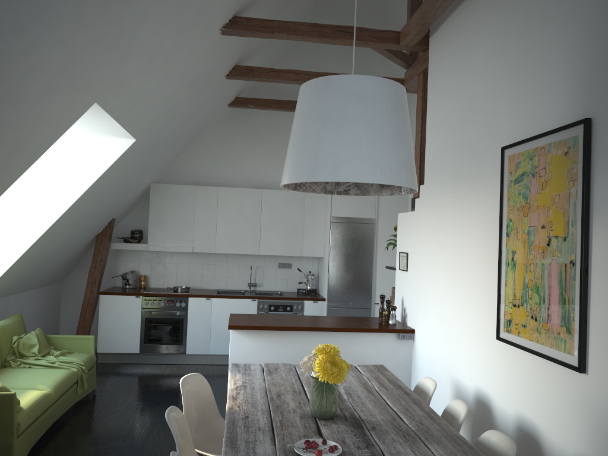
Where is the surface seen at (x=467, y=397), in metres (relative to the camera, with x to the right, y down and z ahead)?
(1.13, 1.17, 3.64)

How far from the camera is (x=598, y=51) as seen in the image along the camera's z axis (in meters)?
2.44

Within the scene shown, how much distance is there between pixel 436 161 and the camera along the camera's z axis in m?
4.44

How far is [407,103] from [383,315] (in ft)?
9.29

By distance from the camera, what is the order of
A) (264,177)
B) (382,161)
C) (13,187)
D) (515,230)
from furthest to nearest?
1. (264,177)
2. (13,187)
3. (515,230)
4. (382,161)

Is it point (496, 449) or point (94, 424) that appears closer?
point (496, 449)

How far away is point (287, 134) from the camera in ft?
25.5

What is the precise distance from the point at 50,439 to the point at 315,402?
2.76 meters

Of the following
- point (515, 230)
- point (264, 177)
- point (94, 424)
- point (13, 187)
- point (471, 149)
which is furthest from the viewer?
point (264, 177)

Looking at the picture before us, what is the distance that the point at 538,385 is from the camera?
9.19 feet

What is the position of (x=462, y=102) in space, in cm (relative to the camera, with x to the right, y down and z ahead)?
(119, -94, 395)

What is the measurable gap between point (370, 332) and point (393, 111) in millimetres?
2708

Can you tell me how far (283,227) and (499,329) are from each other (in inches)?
173

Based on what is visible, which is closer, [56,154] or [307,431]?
[307,431]

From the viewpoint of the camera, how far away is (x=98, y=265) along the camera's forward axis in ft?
22.4

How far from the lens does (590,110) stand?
97.4 inches

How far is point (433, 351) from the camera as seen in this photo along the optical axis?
14.2 ft

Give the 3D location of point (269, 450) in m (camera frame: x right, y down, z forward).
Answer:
(-0.15, 0.95, 2.24)

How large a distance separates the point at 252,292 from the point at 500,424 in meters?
4.68

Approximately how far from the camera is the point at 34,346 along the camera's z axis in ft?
16.3

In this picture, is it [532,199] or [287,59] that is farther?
[287,59]

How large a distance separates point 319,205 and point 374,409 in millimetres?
4684

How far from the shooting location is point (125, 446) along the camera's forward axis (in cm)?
414
